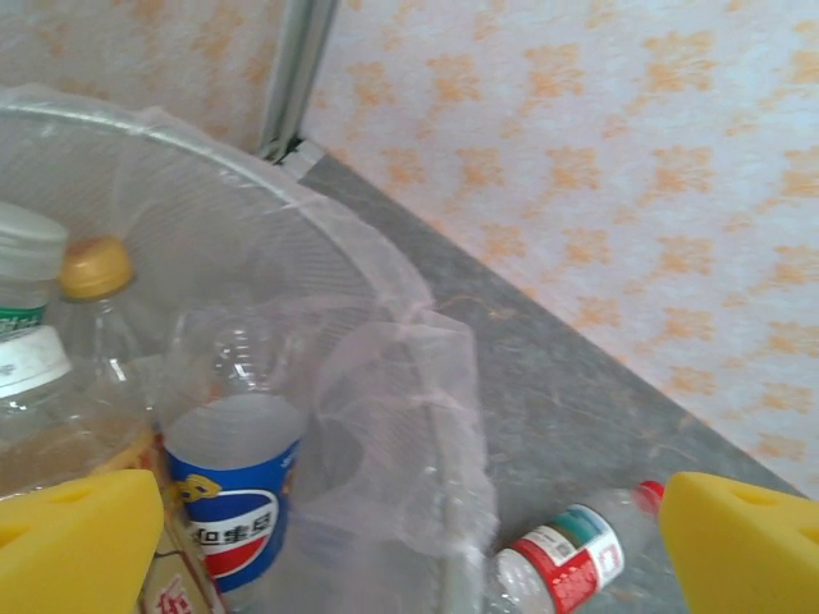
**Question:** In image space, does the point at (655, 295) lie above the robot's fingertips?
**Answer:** Yes.

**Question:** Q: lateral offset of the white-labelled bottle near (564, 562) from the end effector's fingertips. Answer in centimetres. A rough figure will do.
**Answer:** Right 13 cm.

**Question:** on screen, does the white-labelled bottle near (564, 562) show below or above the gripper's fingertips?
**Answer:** Below.

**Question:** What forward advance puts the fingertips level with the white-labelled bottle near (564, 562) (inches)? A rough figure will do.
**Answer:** Around 8 in.

